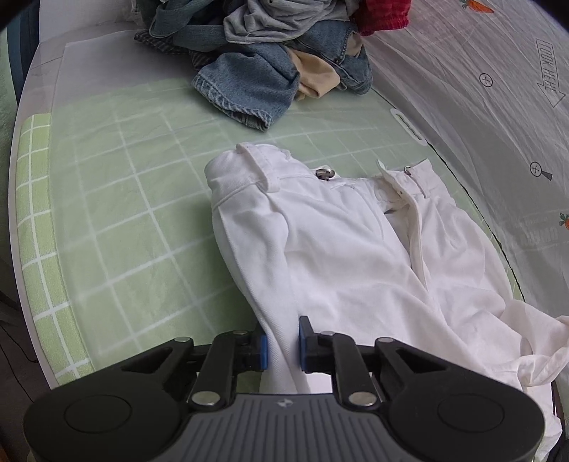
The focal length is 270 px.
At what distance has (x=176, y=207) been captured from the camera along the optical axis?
18.9cm

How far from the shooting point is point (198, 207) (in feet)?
0.646

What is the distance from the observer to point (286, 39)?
23.5 centimetres

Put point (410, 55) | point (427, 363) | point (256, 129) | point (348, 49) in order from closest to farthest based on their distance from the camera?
point (427, 363), point (256, 129), point (348, 49), point (410, 55)

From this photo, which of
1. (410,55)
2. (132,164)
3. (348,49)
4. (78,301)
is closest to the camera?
(78,301)

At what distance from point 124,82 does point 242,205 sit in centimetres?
25.1

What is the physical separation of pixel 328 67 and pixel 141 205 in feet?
0.989

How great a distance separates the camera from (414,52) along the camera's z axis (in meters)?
0.365

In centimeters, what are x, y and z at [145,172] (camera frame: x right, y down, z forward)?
(-11.4, -7.3, 19.0)

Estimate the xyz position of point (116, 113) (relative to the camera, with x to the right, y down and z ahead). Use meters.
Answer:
(-0.171, -0.150, 0.200)

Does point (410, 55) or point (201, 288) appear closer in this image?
point (201, 288)

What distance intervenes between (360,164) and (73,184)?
30.8 cm

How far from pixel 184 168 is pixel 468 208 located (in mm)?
476

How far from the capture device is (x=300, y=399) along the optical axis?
6.1 cm

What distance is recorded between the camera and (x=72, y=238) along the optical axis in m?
0.146

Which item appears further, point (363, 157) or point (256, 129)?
point (363, 157)

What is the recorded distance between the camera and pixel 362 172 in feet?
0.976

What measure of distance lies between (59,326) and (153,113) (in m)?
0.214

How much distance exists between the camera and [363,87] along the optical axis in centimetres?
37.8

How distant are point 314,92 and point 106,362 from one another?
0.361 meters

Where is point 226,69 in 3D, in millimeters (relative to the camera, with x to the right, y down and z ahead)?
(-63, -210, 233)

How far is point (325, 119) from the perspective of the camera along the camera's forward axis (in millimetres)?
318

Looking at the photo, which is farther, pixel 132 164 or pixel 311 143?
pixel 311 143
